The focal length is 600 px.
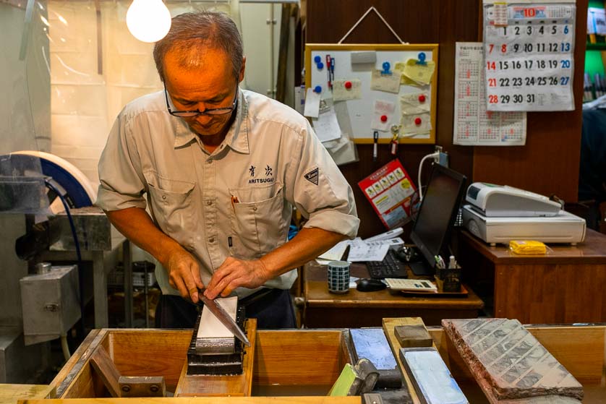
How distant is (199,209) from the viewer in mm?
1635

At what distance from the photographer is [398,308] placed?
2.26 meters

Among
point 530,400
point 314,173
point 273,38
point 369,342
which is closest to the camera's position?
point 530,400

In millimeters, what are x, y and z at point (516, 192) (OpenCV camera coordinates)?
(907, -40, 2531)

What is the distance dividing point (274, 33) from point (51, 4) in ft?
6.19

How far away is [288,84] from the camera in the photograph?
15.1 ft

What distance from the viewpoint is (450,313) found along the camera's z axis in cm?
226

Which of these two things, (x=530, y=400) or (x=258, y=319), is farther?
(x=258, y=319)

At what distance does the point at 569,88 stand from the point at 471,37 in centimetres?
54

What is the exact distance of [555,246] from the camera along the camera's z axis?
2.52 metres

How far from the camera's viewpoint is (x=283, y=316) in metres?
1.77

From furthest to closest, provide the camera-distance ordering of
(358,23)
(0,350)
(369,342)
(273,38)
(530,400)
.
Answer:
(273,38)
(358,23)
(0,350)
(369,342)
(530,400)

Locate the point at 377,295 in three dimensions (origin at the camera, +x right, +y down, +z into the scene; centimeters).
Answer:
(29, 36, 232)

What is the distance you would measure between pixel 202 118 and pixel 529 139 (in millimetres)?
2096

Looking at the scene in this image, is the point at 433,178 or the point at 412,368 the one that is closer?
the point at 412,368

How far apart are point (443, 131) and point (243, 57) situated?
1816mm

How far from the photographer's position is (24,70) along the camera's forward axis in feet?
7.74

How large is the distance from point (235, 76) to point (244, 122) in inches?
7.4

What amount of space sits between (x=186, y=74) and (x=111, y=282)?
2.35 m

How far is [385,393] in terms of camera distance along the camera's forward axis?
1033 millimetres

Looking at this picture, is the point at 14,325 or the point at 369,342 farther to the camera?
the point at 14,325

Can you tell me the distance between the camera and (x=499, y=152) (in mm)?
3027

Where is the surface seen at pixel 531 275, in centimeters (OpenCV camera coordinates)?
(90, 29, 234)
